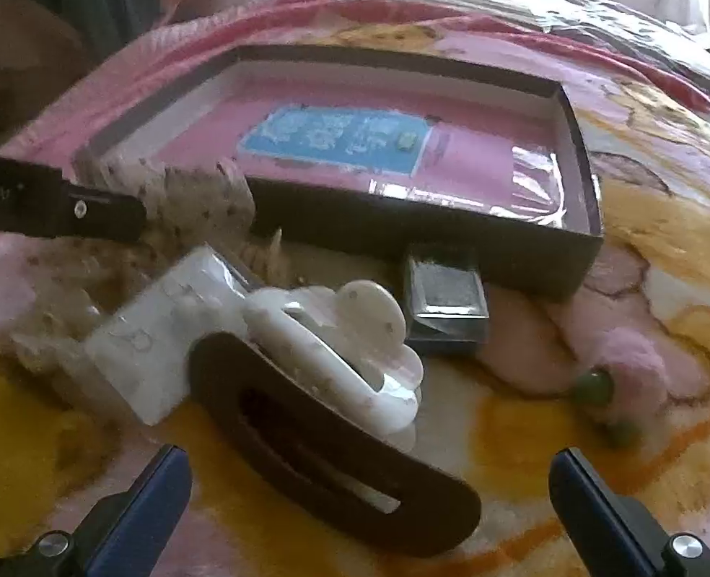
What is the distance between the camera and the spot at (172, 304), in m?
0.153

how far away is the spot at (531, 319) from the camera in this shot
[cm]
18.7

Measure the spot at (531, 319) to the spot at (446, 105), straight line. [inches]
8.8

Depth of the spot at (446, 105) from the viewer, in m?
0.337

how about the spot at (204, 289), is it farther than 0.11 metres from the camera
yes

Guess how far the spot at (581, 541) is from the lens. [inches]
3.1

